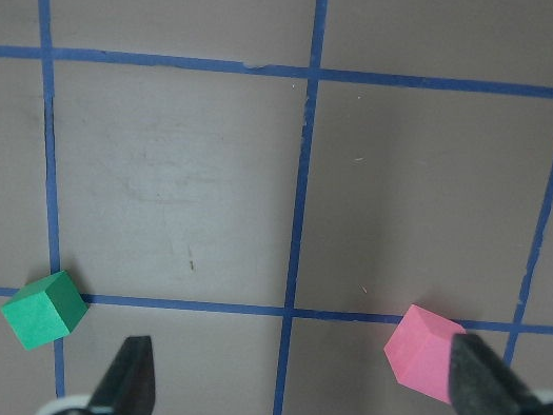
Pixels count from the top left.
From the look of it, the point at (251, 83) is 17.6 inches from the camera.
The camera is separated from the point at (377, 321) by 20.1 inches.
Along the camera's viewing axis, the point at (423, 384) is 18.0 inches out.
Going straight from the point at (27, 181) to the point at (251, 83) covers 9.1 inches.
Measured from the camera, the point at (513, 223) is 19.2 inches away.
The distance between the lens and the point at (377, 362) is 20.7 inches.
The distance between the lens and the point at (27, 181) is 18.3 inches.
